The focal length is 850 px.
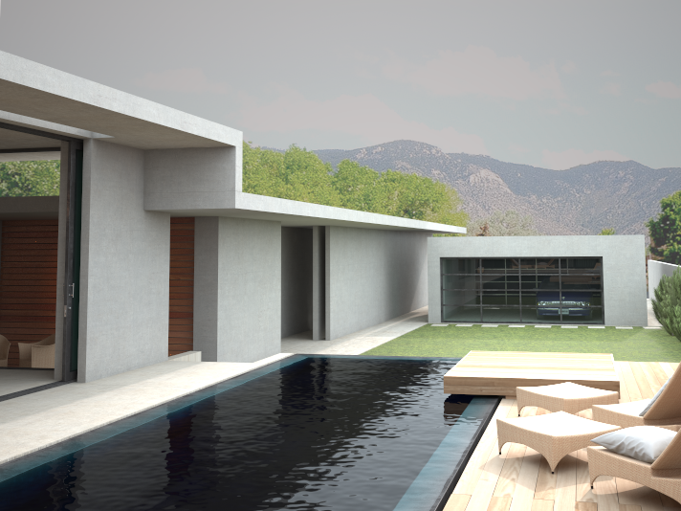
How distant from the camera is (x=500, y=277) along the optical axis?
89.1ft

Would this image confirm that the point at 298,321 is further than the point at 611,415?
Yes

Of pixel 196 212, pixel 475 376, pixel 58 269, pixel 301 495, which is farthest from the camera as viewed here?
pixel 196 212

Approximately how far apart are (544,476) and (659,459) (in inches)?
46.7

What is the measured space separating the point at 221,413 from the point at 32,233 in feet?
30.5

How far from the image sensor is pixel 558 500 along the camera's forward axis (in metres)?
6.01

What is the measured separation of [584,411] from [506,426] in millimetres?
2241

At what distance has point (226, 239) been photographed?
15918 mm

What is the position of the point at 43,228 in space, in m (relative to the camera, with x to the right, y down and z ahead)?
(-5.85, -0.56, 16.98)

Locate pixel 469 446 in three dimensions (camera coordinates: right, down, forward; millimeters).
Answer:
(1145, 1681, 7673)

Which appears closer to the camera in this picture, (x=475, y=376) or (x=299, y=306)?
(x=475, y=376)

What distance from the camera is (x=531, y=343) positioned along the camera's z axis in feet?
70.3

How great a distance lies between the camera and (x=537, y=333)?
23.9 meters

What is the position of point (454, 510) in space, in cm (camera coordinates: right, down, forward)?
(77, 170, 584)

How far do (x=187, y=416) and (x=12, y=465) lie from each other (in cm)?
224

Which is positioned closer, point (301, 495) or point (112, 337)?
point (301, 495)

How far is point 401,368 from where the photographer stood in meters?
12.5

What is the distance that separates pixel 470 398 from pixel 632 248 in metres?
17.6

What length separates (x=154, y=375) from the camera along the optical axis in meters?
12.2

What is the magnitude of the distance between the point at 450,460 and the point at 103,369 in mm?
6383

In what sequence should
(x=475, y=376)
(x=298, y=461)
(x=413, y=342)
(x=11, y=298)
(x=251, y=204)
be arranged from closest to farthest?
1. (x=298, y=461)
2. (x=475, y=376)
3. (x=251, y=204)
4. (x=11, y=298)
5. (x=413, y=342)

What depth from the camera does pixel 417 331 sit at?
24.9 metres

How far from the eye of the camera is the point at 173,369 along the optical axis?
1273 cm
